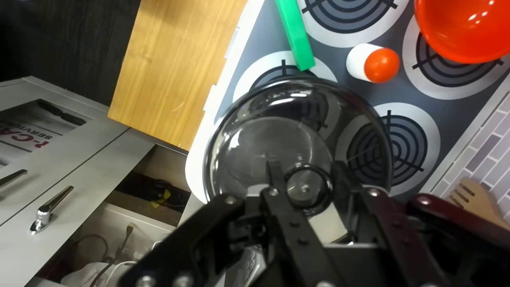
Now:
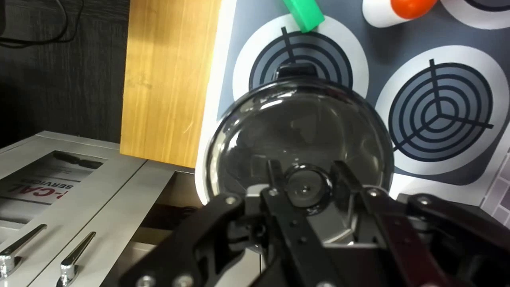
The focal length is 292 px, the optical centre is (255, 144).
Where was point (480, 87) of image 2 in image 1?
[420, 139]
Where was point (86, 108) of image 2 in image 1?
[78, 63]
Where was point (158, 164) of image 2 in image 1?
[142, 134]
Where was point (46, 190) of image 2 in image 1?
[25, 136]
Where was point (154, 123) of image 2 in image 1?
[146, 96]
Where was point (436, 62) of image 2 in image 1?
[392, 113]
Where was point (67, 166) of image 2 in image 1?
[49, 116]
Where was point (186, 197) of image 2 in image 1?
[161, 170]
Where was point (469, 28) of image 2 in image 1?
[421, 93]
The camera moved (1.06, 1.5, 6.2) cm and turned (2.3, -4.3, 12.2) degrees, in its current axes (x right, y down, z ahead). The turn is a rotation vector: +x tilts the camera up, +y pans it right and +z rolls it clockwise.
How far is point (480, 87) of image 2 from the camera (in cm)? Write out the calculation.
Same point in image 1: (420, 139)
Lens distortion: small
Without the rotation = (420, 139) rotated by (-2.3, 4.3, -12.2) degrees = (446, 112)
Disparity in x = 446 − 480 = -34 px
Pixels from centre = 446 − 255 = 191 px
Depth = (focal length × move right − pixels from centre × move ahead) / disparity = (292 × 1.06 − 191 × 6.2) / (-34) = (309.52 − 1184.2) / (-34) = -874.68 / (-34) = 25.7 cm
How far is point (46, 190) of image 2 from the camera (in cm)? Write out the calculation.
Same point in image 1: (25, 136)
Lens distortion: small
Without the rotation = (25, 136) rotated by (-2.3, 4.3, -12.2) degrees = (62, 192)
Disparity in x = 62 − 46 = 16 px
Pixels from centre = 62 − 255 = -193 px
Depth = (focal length × move right − pixels from centre × move ahead) / disparity = (292 × 1.06 − (-193) × 6.2) / 16 = (309.52 − (-1196.6)) / 16 = 1506.12 / 16 = 94.1 cm
